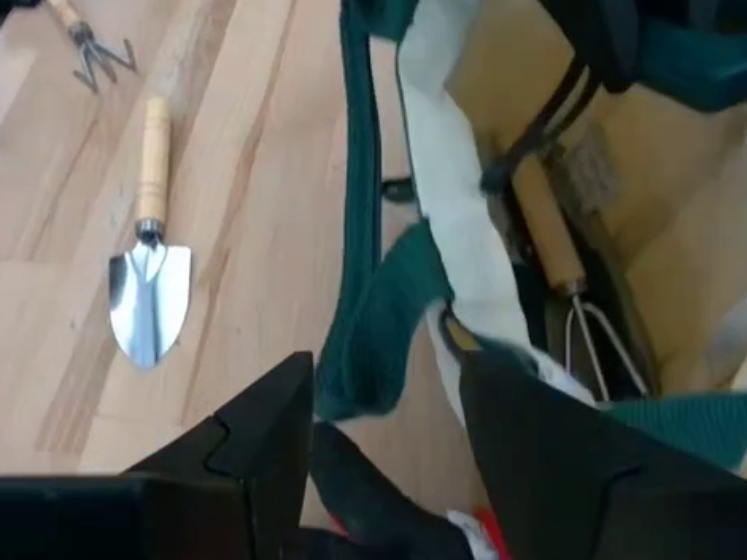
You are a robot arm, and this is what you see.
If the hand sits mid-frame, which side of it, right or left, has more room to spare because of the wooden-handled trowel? Right.
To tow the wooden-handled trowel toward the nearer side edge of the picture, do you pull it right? No.
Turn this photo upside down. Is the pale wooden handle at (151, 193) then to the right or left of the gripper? Right.
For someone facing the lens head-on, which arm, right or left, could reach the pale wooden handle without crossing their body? Right.
